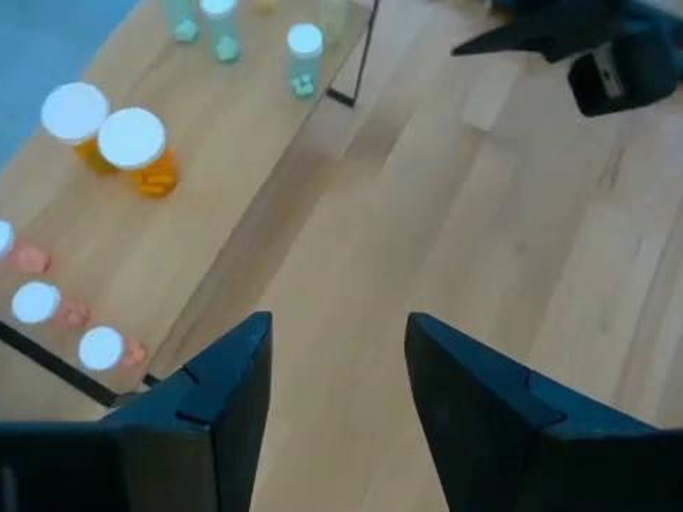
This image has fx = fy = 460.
If this photo were flipped left-to-right, on which side would the white cap at x=77, y=108 appear, left or right?
A: left
B: right
Answer:
B: right
Suppose the white cap at x=77, y=108 were carried across to the other side of the gripper. Would the gripper then be to the right of it, as the camera sees it?
A: no
B: yes
Answer:
A: no
